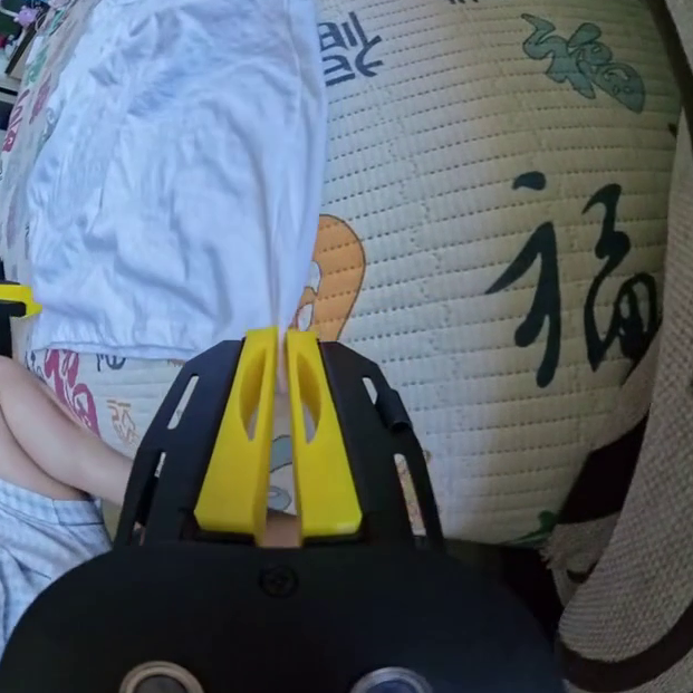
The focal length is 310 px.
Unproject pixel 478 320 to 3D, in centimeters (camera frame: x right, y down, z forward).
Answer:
(7.0, -1.3, 15.9)

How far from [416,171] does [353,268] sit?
0.07 meters

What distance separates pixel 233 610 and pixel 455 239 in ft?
0.57

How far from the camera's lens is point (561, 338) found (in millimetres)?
147

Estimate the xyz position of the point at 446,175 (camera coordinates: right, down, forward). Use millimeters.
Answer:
(58, -92, 156)

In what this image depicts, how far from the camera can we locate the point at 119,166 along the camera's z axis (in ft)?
0.77

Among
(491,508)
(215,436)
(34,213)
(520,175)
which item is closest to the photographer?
(215,436)

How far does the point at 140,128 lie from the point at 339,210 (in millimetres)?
249

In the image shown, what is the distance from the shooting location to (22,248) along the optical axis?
35.9cm

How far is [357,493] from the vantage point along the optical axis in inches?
2.62

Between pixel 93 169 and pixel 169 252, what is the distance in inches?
8.26

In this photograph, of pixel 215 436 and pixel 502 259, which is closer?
pixel 215 436

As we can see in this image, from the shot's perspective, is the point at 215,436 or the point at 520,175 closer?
the point at 215,436

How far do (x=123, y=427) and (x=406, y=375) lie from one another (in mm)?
294

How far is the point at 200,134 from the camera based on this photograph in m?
0.20

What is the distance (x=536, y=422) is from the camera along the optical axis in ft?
0.51

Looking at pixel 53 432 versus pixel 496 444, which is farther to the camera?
pixel 53 432

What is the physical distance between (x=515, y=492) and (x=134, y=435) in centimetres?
33.2

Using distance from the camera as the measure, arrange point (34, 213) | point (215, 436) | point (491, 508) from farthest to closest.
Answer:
point (34, 213), point (491, 508), point (215, 436)

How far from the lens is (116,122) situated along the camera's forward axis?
0.778 feet

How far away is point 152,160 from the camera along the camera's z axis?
219 mm

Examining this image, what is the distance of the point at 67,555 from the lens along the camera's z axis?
11.07 inches

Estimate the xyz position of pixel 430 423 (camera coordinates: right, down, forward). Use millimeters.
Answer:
(47, 42, 171)
